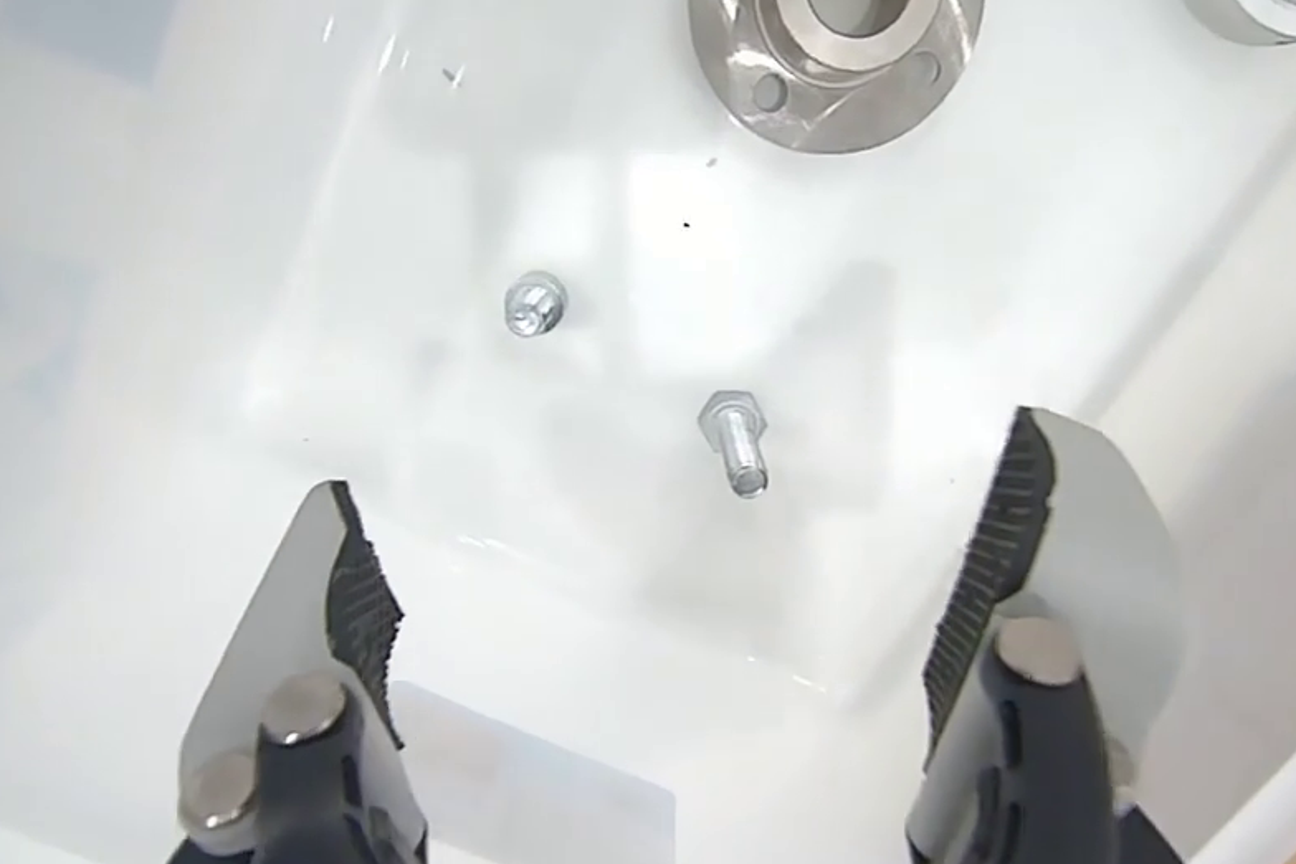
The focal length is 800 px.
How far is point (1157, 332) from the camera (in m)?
0.184
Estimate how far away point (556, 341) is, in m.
0.176
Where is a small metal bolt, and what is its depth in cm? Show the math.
Pixel: (733, 420)
Edge pixels: (716, 392), (766, 487)
Apparent size = √((766 - 716)² + (487 - 392)²) = 107 px
Physical size ≈ 2.4 cm
Distance = focal length × physical size / apparent size = 800 × 2.4 / 107 = 17.9 cm
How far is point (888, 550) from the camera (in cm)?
20.3
